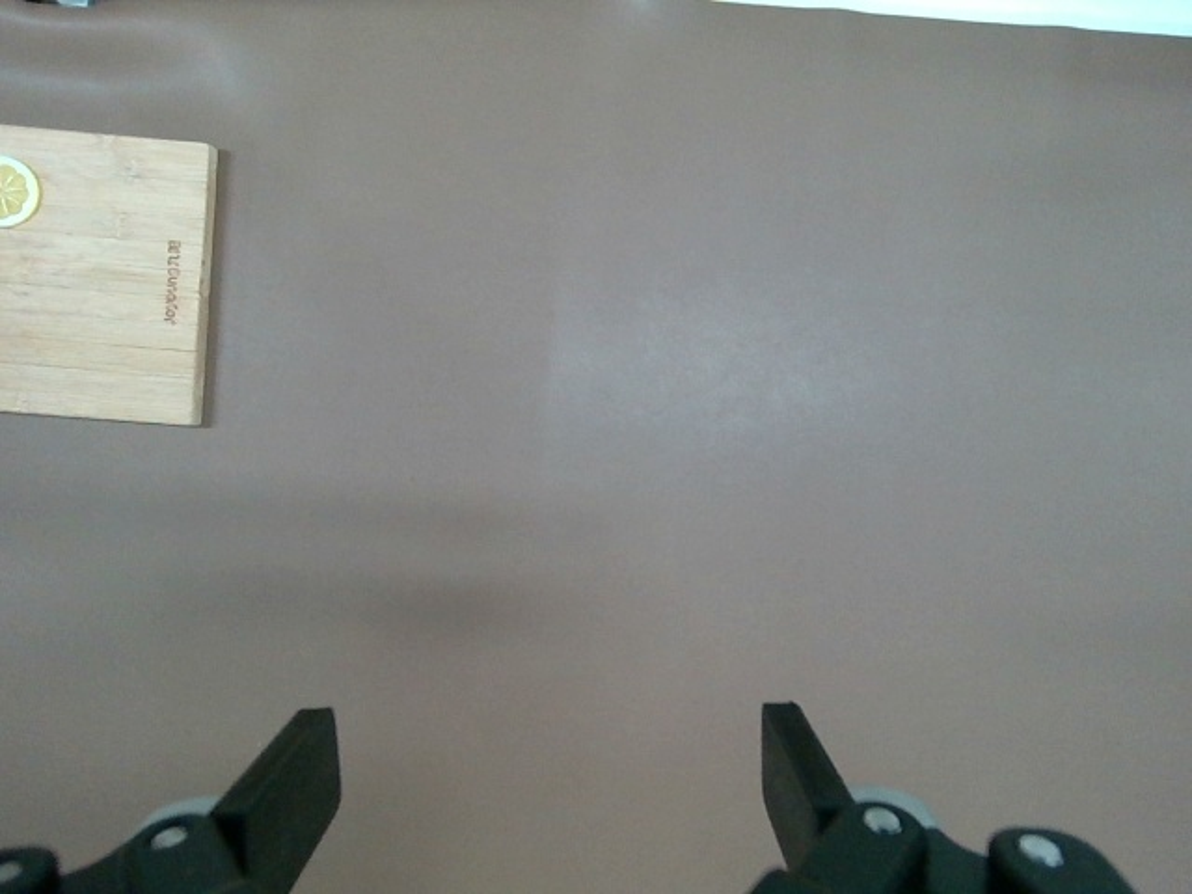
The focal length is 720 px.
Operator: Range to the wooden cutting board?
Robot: Roughly 59.8 centimetres.
